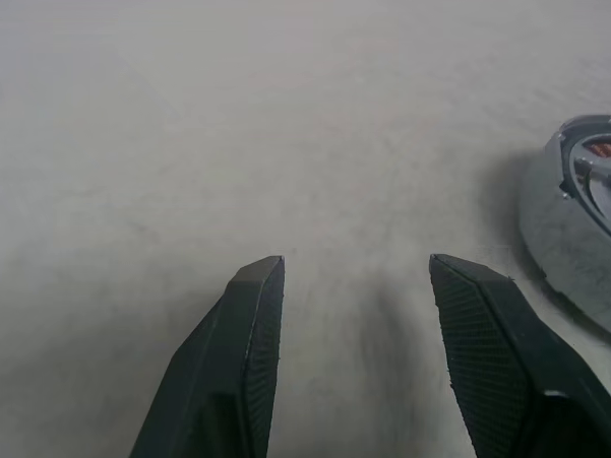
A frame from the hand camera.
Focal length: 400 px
please estimate depth for the surface at (506, 116)
Measure in cm.
19.5
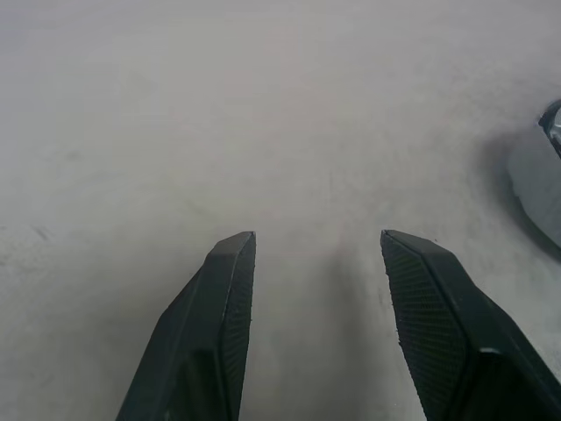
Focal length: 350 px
please estimate depth for the surface at (471, 260)
Measure in cm.
12.9
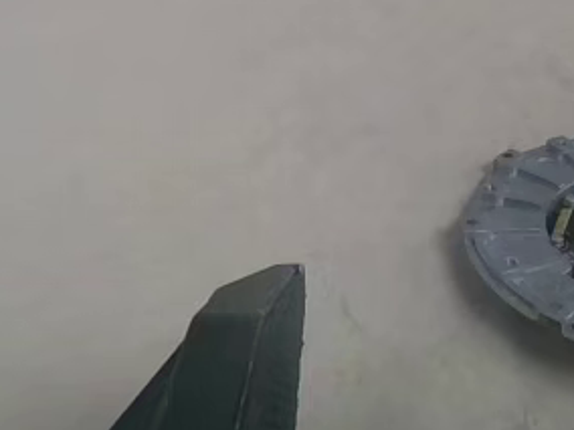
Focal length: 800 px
please estimate depth for the surface at (249, 352)
Measure in cm.
7.6
